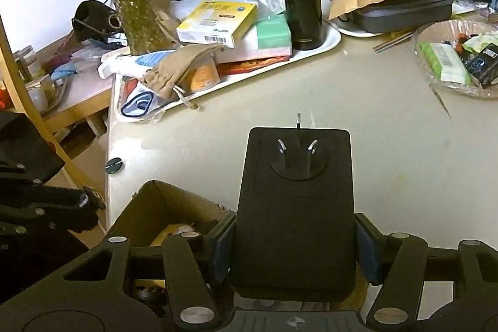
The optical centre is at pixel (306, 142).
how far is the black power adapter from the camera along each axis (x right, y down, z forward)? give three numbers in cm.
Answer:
(0.1, 2.7, 12.8)
